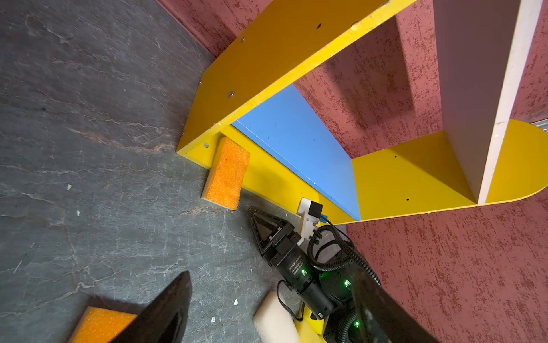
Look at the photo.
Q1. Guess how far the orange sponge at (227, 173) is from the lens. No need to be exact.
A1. 15 inches

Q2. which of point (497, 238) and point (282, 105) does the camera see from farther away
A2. point (497, 238)

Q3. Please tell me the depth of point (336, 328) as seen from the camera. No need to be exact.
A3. 12 inches

